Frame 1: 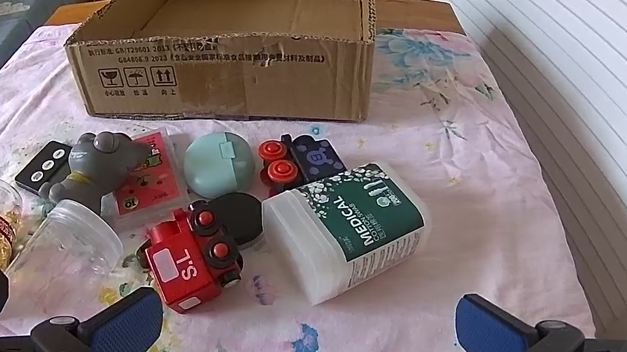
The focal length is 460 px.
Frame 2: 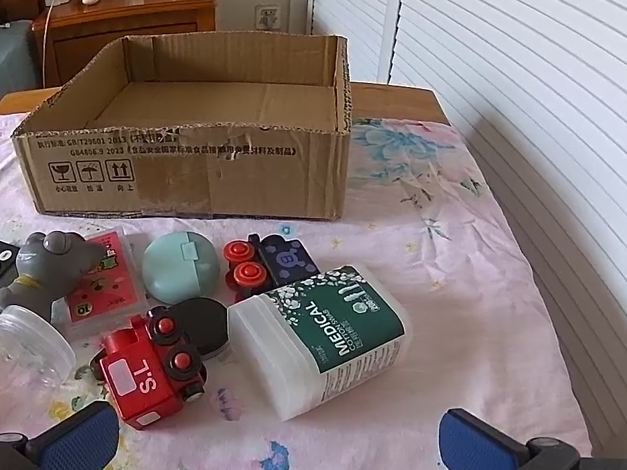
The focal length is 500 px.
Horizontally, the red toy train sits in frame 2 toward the left.
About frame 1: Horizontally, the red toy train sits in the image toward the left.
